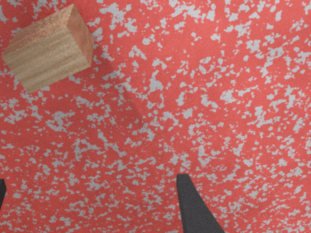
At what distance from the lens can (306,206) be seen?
0.497 meters

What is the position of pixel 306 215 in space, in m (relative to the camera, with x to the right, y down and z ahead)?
(0.210, 0.138, 0.508)

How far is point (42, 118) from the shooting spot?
1.244 feet

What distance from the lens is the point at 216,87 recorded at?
1.234 ft

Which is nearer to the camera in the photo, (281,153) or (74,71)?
(74,71)

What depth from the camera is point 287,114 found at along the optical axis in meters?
0.404

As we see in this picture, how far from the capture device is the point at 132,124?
0.393 m

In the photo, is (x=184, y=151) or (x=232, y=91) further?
(x=184, y=151)

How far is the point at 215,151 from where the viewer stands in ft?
1.400

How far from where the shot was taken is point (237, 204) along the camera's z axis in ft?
1.585

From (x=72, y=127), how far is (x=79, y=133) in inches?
0.41

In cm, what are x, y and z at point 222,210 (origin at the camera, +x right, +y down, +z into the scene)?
(9.1, 12.7, 48.8)

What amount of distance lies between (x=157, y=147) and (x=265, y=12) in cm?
18.4

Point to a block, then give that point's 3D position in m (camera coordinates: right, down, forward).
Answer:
[50, 49], at (-0.083, -0.053, 0.276)

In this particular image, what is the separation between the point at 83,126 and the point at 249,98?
0.183 m

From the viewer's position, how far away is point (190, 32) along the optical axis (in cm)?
33.8

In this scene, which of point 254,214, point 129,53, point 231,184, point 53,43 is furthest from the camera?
point 254,214

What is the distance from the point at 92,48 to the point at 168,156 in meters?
0.171
